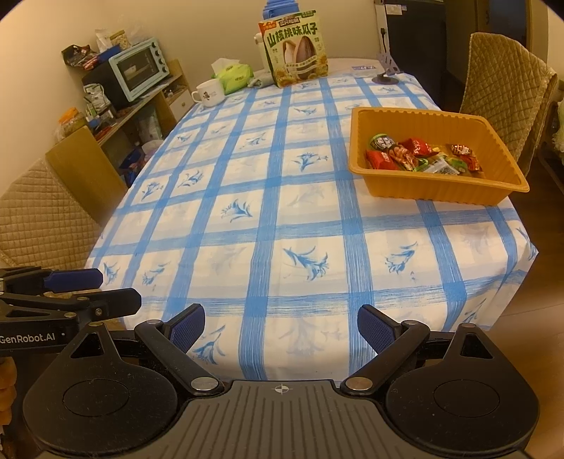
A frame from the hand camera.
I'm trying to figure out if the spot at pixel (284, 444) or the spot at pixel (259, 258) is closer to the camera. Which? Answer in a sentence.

I'd say the spot at pixel (284, 444).

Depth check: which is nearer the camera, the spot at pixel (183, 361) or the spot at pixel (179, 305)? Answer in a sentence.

The spot at pixel (183, 361) is closer.

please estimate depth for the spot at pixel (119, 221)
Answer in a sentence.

It's about 50.7 cm away.

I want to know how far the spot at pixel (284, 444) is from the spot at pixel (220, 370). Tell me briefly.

Straight line: 28.2 cm.

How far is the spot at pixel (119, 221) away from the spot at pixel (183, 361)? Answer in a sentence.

My estimate is 55.9 cm.

